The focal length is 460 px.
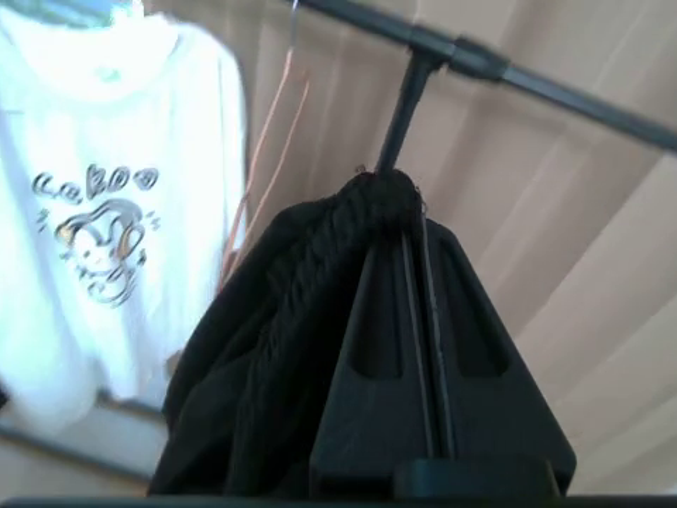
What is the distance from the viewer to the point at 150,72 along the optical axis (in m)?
0.599

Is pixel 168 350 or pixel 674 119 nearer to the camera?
pixel 674 119

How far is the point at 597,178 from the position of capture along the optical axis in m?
0.661

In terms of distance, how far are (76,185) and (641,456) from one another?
1.333 metres

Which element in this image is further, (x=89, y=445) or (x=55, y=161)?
(x=89, y=445)

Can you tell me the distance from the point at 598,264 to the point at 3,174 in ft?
2.836

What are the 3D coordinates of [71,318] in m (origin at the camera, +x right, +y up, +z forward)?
(-0.433, -0.105, 0.784)

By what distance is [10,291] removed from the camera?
26.30 inches

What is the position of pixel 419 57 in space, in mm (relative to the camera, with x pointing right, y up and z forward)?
(74, 178, 409)

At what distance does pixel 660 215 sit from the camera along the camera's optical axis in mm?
662

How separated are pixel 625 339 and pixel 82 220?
952 mm

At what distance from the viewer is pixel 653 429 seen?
99.8 cm

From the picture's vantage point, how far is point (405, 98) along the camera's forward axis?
1.448ft

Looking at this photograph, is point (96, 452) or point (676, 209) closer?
point (676, 209)

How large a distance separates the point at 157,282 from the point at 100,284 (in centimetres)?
12.9

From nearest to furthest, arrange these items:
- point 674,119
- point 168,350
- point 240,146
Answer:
point 674,119 → point 240,146 → point 168,350

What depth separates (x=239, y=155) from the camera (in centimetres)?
74.6

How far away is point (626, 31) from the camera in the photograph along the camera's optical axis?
0.532 meters

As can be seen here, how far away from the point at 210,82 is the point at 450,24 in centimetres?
33.3

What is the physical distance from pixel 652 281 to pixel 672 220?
129mm

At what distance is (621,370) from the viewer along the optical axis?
35.51 inches

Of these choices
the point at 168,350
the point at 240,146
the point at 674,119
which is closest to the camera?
the point at 674,119

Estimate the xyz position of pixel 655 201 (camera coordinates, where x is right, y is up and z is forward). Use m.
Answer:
(0.479, 0.080, 0.652)
